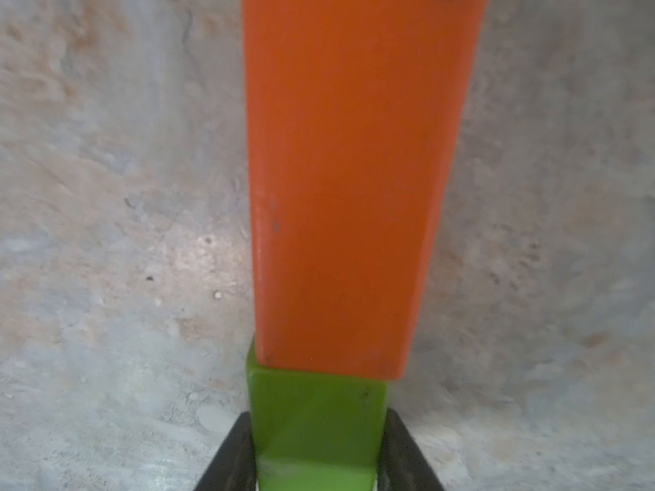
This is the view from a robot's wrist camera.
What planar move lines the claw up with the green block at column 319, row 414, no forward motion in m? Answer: Approximately 0.000 m to the right and 0.022 m up.
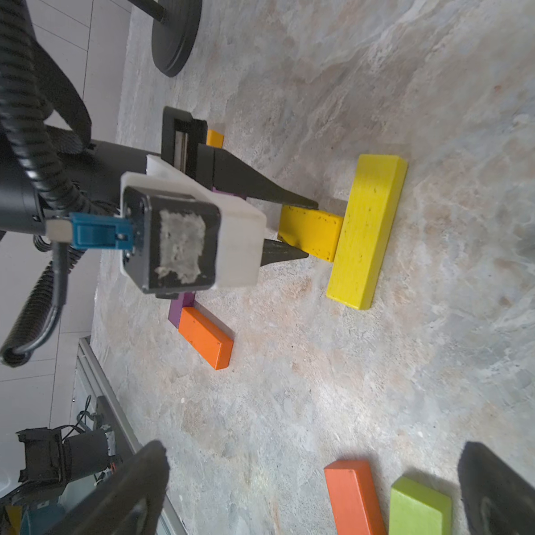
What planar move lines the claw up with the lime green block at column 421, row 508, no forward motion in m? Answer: Approximately 0.059 m to the right and 0.088 m down.
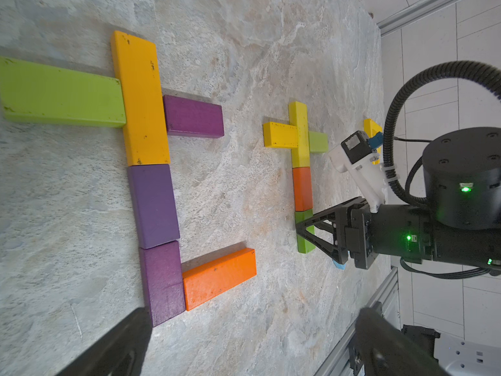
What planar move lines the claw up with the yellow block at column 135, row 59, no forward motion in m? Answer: Approximately 0.088 m to the left and 0.098 m up.
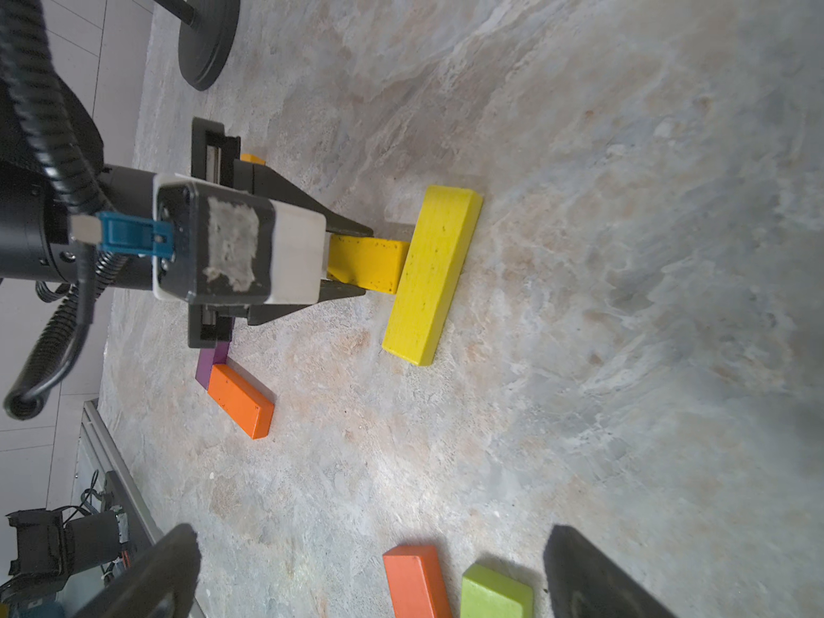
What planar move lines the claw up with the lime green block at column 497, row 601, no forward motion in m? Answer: Approximately 0.059 m to the right and 0.091 m down.
